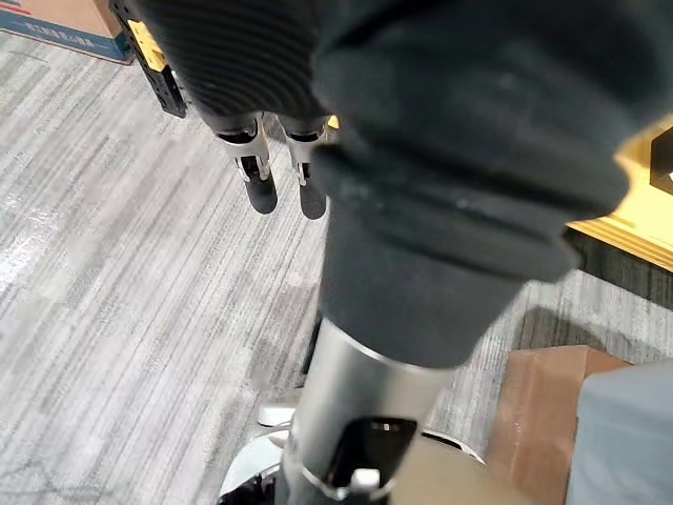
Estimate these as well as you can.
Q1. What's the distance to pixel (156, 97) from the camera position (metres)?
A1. 0.688 m

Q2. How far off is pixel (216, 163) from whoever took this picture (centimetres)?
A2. 65.3 cm

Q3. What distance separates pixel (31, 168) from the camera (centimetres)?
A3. 61.2 cm

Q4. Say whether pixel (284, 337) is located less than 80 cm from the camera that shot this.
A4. Yes

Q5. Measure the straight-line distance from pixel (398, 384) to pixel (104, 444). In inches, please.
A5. 24.1 in

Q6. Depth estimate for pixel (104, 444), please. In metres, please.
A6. 0.483 m

